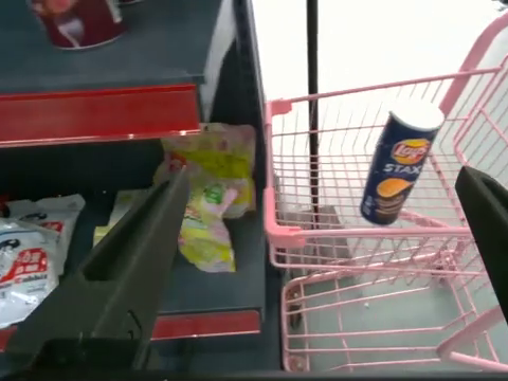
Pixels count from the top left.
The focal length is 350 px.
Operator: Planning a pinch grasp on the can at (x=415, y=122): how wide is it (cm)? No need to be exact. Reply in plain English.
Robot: The width across the can at (x=415, y=122) works out to 7 centimetres.
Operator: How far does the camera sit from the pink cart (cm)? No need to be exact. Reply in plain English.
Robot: The distance from the camera to the pink cart is 102 centimetres.
